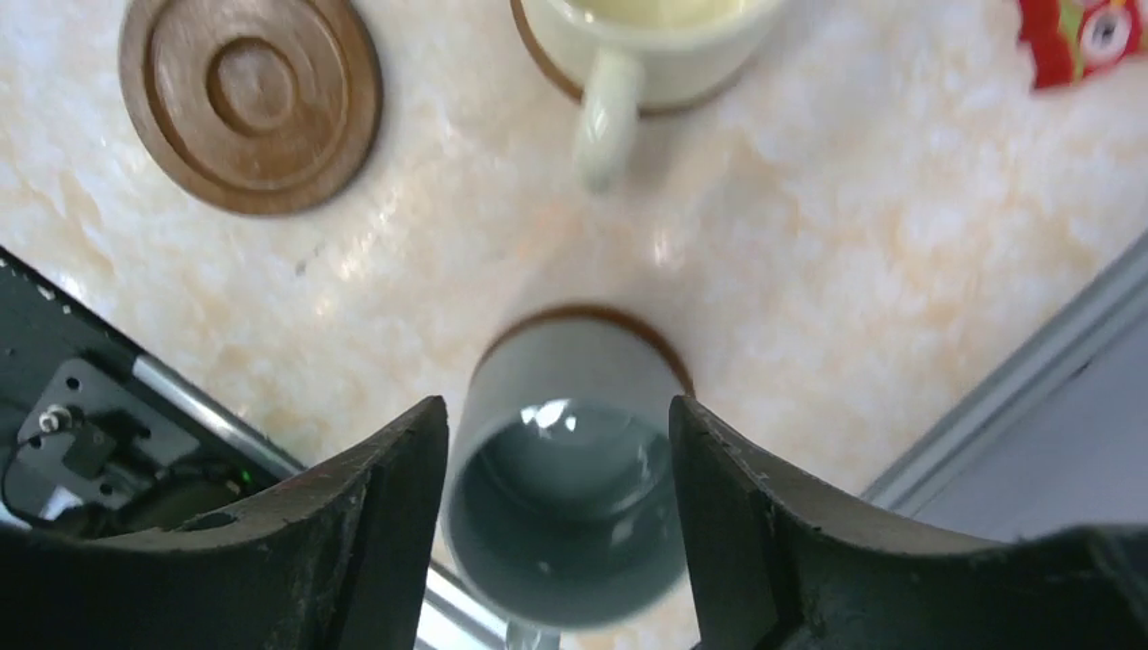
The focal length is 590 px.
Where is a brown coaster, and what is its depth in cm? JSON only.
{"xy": [249, 73], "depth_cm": 24.7}
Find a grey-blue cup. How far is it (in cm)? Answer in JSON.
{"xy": [559, 508], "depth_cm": 28.0}
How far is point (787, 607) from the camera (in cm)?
7.2
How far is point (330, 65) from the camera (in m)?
0.243
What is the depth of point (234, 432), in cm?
29.6
